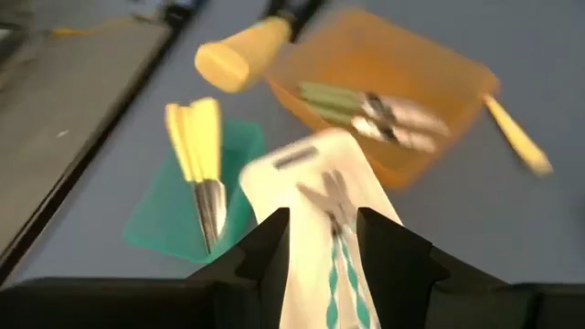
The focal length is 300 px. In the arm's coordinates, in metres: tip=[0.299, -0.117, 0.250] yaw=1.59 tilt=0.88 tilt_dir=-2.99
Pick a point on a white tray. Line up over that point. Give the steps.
White tray: pixel (331, 196)
Where the gripper would land: (341, 290)
Error right in the picture ≈ -0.004 m
Error up in the picture ≈ 0.103 m
Picture right, in the arm's axes = (cos(yaw), sin(yaw)) = (cos(1.59), sin(1.59)) = (-0.019, 1.000)
Picture up, in the arm's axes = (-sin(yaw), cos(yaw)) = (-1.000, -0.019)
Move = error right * picture right + error up * picture up = -0.004 * (-0.019, 1.000) + 0.103 * (-1.000, -0.019) = (-0.103, -0.006) m
Target = tip + move = (0.299, -0.117) + (-0.103, -0.006) = (0.196, -0.123) m
Length of the move = sqrt((-0.103)^2 + (-0.006)^2) = 0.103 m
Lined up before moving (within 0.02 m)? 0.103 >= 0.02, so no
